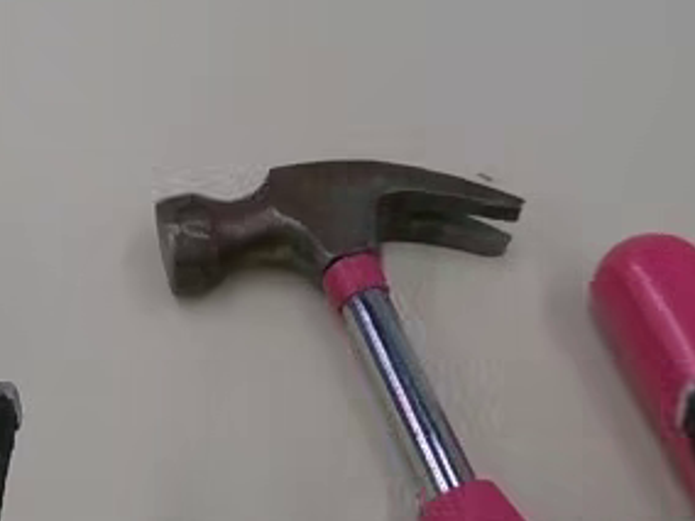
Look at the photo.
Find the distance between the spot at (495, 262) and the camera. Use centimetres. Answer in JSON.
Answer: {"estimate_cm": 22.2}
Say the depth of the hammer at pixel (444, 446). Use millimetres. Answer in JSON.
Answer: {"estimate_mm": 175}
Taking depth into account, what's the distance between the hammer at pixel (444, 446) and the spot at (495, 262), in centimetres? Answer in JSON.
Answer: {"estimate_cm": 5.9}
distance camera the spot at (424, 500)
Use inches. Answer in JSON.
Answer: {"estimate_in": 6.8}
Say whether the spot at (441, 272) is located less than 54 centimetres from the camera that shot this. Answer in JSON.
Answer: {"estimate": true}
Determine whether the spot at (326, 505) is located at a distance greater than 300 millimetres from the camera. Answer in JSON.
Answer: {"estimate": false}
